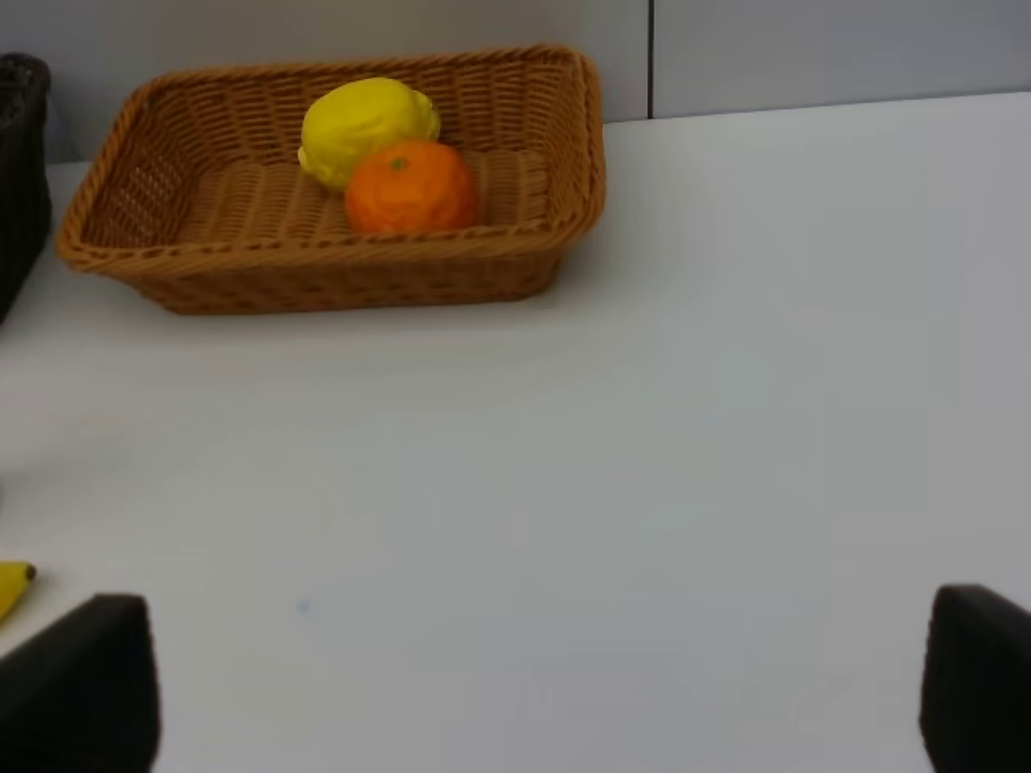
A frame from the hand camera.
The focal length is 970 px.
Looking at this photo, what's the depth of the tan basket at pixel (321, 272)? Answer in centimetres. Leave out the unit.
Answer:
53.4
